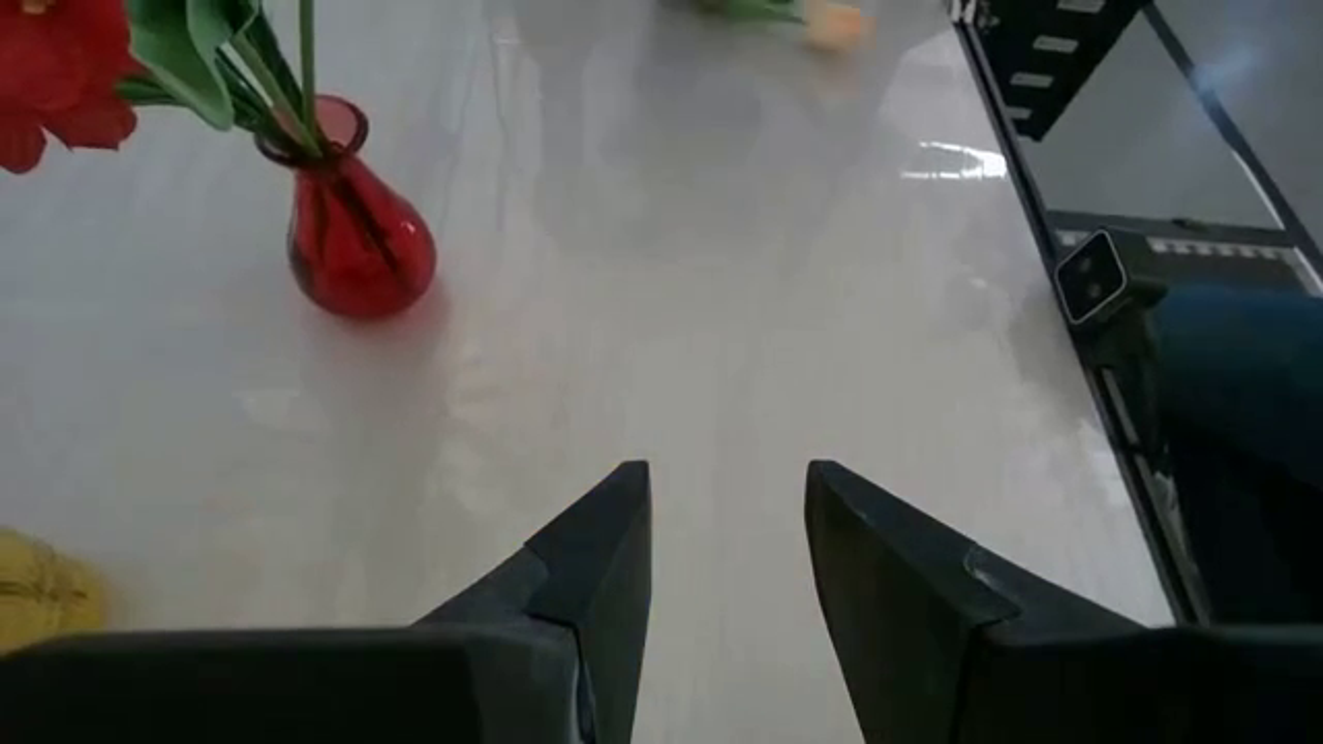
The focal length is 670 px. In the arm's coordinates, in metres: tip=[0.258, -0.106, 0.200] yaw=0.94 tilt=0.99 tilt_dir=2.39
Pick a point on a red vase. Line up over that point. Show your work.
Red vase: at (356, 246)
Going straight down, the gripper lands at: (611, 712)
Error right in the picture ~ -0.134 m
Error up in the picture ~ 0.186 m
Picture right, in the arm's axes = (cos(yaw), sin(yaw)) = (cos(0.94), sin(0.94)) = (0.590, 0.808)
Picture up, in the arm's axes = (-sin(yaw), cos(yaw)) = (-0.808, 0.590)
Move = error right * picture right + error up * picture up = -0.134 * (0.590, 0.808) + 0.186 * (-0.808, 0.590) = (-0.229, 0.001) m
Goal = tip + move = (0.258, -0.106) + (-0.229, 0.001) = (0.029, -0.105) m
Distance to move = sqrt((-0.229)**2 + 0.001**2) = 0.229 m
Already lined up (within 0.02 m)? 0.229 >= 0.02, so no
